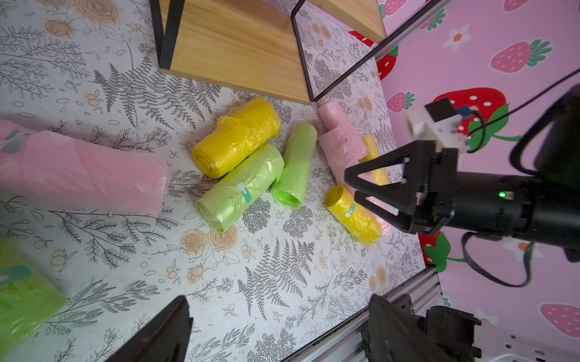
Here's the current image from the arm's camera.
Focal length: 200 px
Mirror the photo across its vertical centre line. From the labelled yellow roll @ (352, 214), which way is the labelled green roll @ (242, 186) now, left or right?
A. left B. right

B. right

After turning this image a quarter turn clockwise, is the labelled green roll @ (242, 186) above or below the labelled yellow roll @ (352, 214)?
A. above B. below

A. above

